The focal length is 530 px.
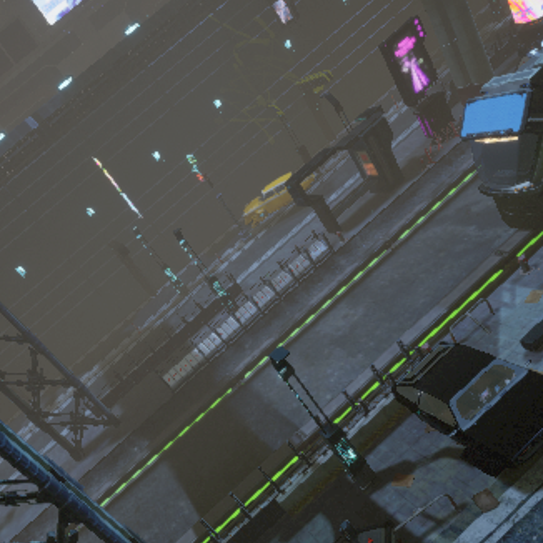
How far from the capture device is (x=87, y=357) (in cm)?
3619

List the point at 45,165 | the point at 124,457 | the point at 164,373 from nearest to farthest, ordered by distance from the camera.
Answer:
the point at 124,457 < the point at 164,373 < the point at 45,165

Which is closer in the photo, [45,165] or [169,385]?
[169,385]

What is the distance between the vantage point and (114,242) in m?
35.9

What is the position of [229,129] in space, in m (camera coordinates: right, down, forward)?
(-3.32, -9.77, 39.87)

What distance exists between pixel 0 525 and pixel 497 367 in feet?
78.6

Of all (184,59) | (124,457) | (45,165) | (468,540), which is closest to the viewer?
(468,540)

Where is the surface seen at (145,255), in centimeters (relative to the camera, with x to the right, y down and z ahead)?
(-924, -98, 3826)

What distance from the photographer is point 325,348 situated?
23523mm

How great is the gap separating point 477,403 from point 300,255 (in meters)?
15.6

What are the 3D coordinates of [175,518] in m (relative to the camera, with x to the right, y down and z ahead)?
(-3.77, 9.73, 19.40)

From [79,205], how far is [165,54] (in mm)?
11400

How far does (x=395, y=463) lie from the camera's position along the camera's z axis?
15.1m

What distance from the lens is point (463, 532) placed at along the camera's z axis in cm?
1244

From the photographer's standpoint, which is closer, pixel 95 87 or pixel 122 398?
pixel 122 398

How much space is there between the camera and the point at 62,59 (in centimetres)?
4804

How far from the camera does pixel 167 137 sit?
3813 centimetres

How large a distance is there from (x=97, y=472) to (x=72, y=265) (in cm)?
1674

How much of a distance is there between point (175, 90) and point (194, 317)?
16948 millimetres

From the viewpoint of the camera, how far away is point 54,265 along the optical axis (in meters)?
35.6

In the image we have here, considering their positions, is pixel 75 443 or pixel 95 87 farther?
pixel 95 87

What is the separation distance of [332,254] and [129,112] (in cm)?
1799

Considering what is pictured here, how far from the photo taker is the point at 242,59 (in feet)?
131
